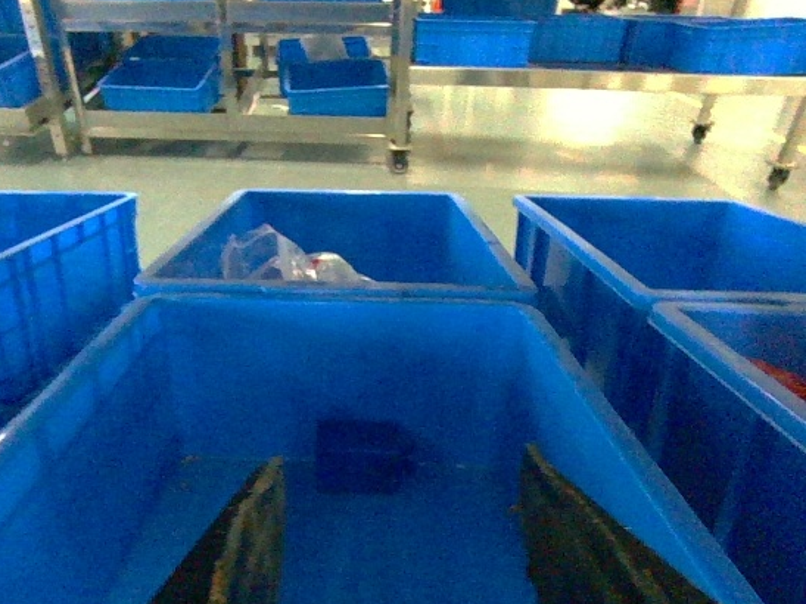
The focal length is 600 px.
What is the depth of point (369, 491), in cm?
49.8
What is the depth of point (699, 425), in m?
0.417
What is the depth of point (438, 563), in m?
0.433
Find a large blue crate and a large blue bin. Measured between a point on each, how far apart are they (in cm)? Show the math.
Large blue crate: pixel (50, 257), depth: about 68.5 cm
Large blue bin: pixel (425, 229), depth: about 91.5 cm
Gap in the image plane: about 46.7 cm
Depth gap = 91.5 - 68.5 = 23.0 cm
Distance = sqrt(gap in the image plane^2 + depth gap^2) = sqrt(46.7^2 + 23.0^2) = 52.1 cm
